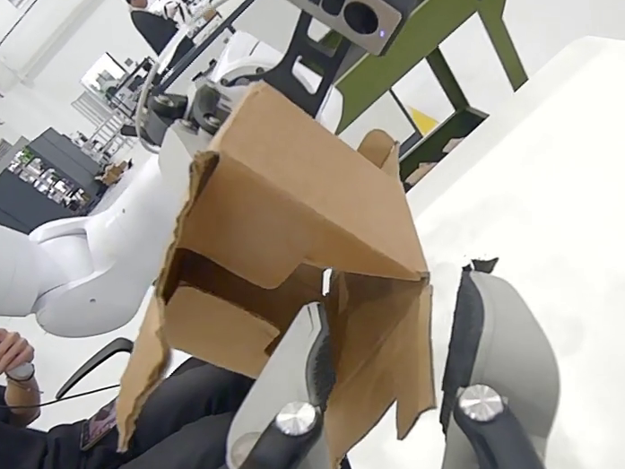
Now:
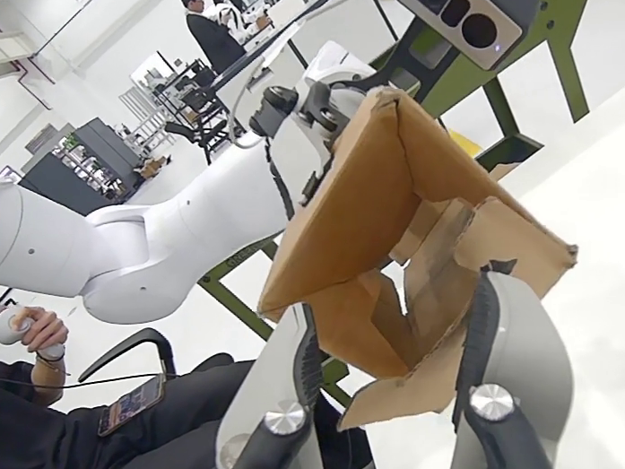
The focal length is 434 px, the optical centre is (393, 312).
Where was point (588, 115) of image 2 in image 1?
[527, 82]
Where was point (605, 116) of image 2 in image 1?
[542, 82]
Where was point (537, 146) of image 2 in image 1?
[483, 117]
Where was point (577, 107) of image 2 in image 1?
[516, 75]
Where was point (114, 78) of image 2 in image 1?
[64, 85]
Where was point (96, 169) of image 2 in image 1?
[56, 181]
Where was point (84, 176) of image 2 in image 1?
[45, 189]
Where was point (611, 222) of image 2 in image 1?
[554, 190]
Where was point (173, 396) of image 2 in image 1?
[153, 403]
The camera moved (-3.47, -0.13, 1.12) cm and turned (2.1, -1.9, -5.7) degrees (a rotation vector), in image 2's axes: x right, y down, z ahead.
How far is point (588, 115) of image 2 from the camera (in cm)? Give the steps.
Same point in image 1: (527, 82)
Lens distortion: too large to triangulate
Depth ~ 63.5 cm
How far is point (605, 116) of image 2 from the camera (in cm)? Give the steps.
Same point in image 1: (542, 82)
Lens distortion: too large to triangulate
Depth ~ 60.8 cm
